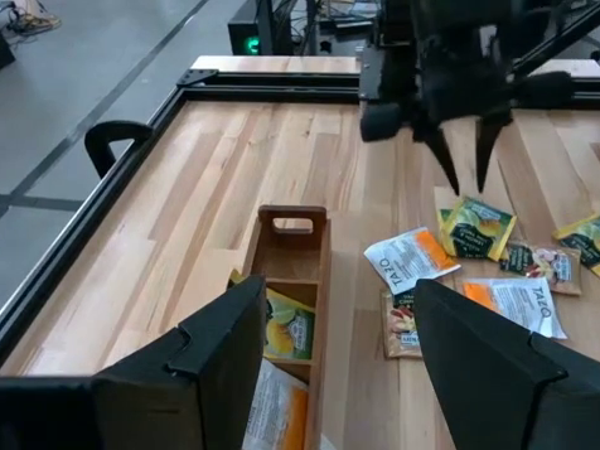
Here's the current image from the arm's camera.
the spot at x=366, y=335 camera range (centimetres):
37.6
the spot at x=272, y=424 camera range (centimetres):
28.4
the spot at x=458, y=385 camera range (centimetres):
8.2
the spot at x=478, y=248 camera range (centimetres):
43.4
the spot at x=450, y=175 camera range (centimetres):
41.7
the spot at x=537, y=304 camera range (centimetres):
38.0
